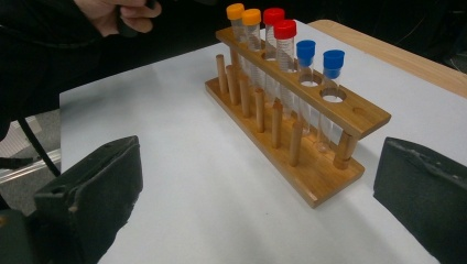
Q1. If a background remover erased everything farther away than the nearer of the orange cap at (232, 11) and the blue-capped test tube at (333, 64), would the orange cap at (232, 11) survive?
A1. no

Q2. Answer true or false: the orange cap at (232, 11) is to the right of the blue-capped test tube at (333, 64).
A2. false

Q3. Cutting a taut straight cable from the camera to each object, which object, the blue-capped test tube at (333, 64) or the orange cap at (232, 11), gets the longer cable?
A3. the orange cap

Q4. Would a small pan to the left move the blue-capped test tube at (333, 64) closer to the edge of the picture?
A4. yes

